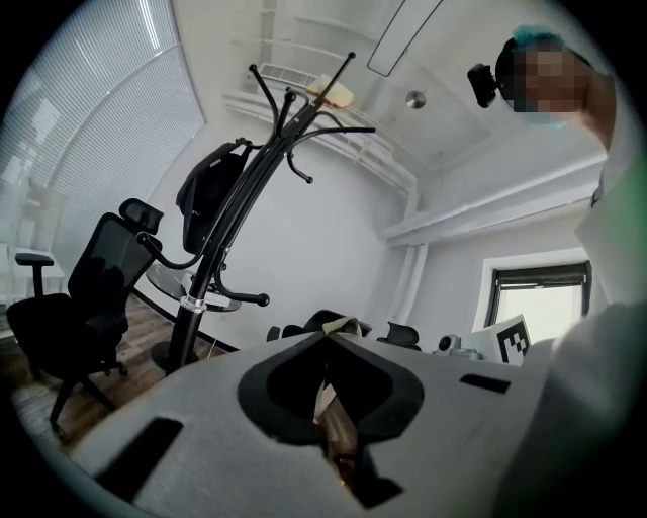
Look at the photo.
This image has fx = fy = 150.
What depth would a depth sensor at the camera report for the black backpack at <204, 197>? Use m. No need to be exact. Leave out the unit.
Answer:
0.3
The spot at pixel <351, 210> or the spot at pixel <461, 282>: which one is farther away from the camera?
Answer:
spot at pixel <351, 210>
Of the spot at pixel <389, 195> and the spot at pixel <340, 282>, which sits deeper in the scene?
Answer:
spot at pixel <389, 195>
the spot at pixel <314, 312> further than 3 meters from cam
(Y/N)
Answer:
N
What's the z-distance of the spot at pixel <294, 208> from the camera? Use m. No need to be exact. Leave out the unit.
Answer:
1.7
